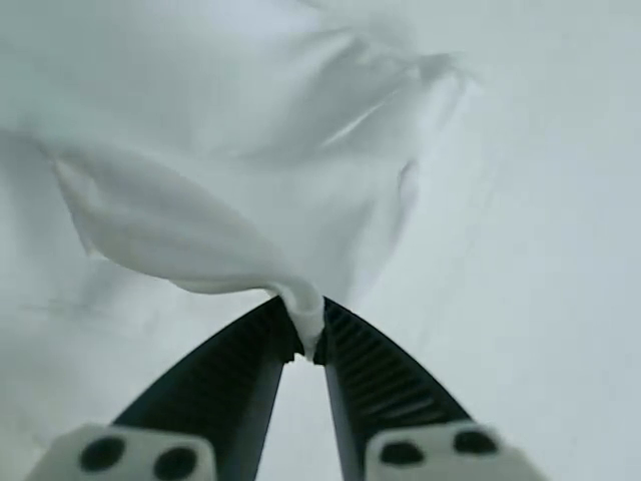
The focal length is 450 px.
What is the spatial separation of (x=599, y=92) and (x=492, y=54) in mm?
67

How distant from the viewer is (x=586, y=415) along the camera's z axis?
0.27 m

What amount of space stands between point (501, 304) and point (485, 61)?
5.07 inches

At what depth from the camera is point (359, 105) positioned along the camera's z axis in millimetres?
223

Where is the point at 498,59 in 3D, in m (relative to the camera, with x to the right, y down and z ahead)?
(0.087, -0.094, 0.235)

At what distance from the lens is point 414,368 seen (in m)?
0.10

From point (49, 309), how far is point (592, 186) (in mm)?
282

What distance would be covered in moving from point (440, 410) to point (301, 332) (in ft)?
0.16

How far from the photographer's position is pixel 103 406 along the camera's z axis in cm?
20.7

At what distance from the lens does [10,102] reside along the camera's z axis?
0.613 ft

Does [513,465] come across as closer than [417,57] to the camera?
Yes

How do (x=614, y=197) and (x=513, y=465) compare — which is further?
(x=614, y=197)

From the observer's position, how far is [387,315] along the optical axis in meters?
0.23

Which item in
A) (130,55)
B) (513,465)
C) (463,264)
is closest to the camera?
(513,465)

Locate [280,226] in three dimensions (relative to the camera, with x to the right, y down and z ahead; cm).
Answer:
(-2.3, -0.7, 21.0)

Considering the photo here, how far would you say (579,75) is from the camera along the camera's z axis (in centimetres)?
24.5

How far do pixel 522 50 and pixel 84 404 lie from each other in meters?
0.28

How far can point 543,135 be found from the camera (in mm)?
244

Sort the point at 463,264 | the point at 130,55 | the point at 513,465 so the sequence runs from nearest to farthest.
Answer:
the point at 513,465
the point at 130,55
the point at 463,264

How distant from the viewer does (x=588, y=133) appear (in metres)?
0.25

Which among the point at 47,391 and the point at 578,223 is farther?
the point at 578,223

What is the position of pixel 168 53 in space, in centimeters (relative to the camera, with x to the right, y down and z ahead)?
(-7.3, -8.4, 20.4)
